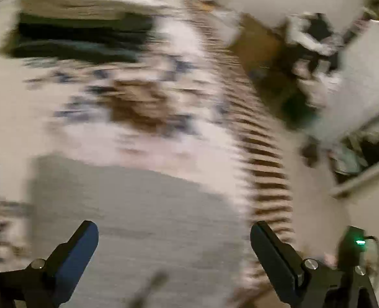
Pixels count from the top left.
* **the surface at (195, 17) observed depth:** 92.9 centimetres
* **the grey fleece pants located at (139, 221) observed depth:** 28.2 centimetres
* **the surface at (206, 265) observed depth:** 30.5 centimetres
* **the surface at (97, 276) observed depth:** 21.8 centimetres
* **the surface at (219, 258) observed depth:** 32.4 centimetres
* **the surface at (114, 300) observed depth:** 21.0 centimetres
